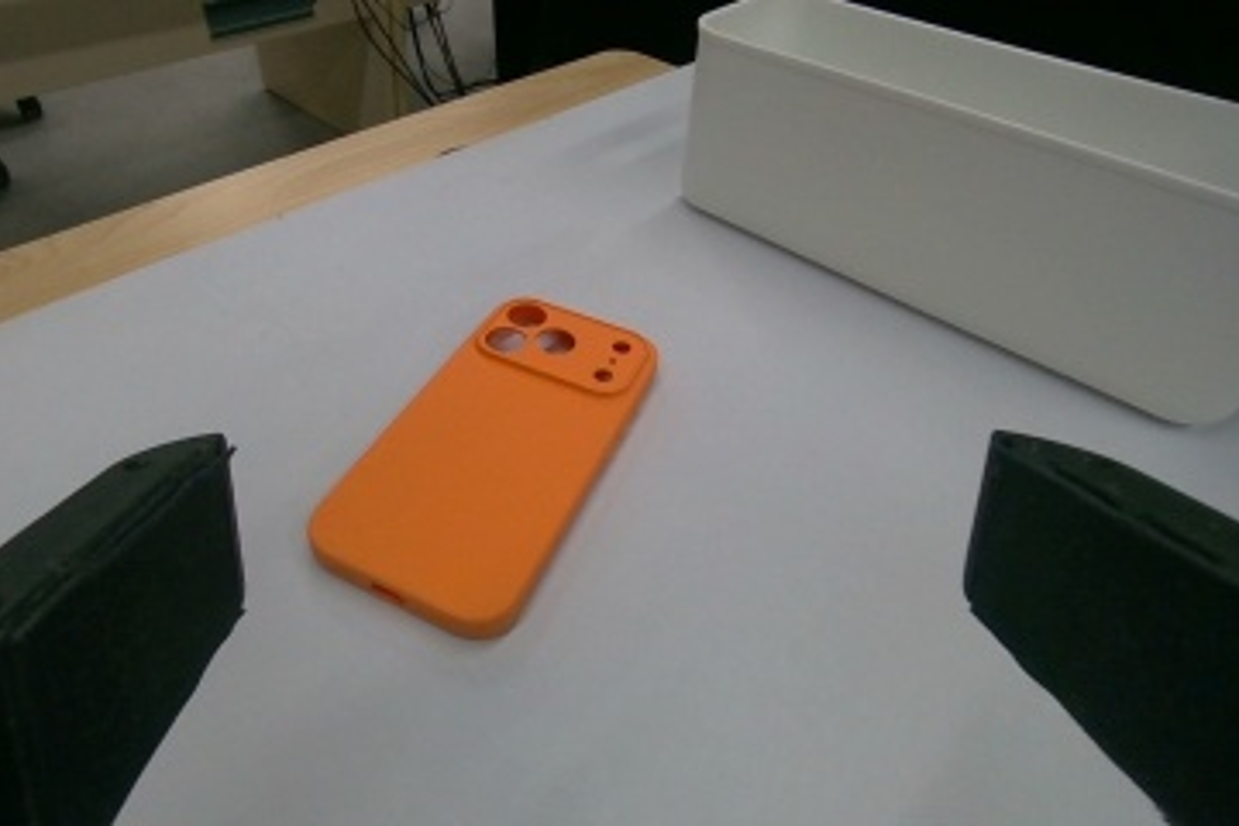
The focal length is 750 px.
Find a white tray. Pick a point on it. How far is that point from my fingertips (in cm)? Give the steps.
Where the fingertips would meet: at (587, 462), depth ≈ 11.4 cm
White tray: at (1006, 180), depth ≈ 29.5 cm
Ahead = object depth − fingertip depth = 29.5 − 11.4 = 18.1 cm
Right of the fingertips ≈ 18.3 cm
Down from the fingertips ≈ -10.0 cm
Distance = √(ahead² + right² + down²) = √(18.1² + 18.3² + (-10.0)²) = 27.6 cm
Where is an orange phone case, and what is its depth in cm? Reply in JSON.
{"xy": [438, 524], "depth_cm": 24.3}
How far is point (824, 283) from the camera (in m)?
0.369
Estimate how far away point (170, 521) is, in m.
0.073
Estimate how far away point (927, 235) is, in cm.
32.9
